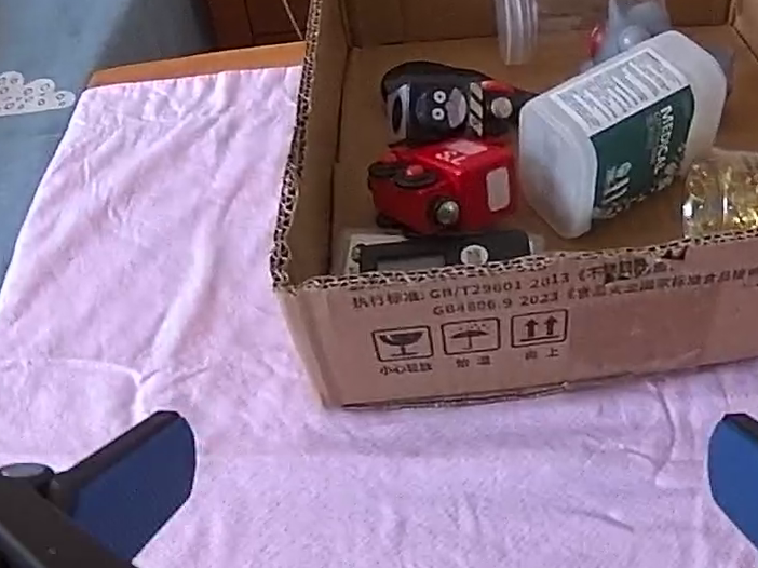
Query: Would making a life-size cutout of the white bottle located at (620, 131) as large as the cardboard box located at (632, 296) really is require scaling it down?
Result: No.
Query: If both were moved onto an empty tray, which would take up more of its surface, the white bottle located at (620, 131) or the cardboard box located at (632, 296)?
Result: The cardboard box.
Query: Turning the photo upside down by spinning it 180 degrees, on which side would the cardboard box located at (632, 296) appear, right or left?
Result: Left.
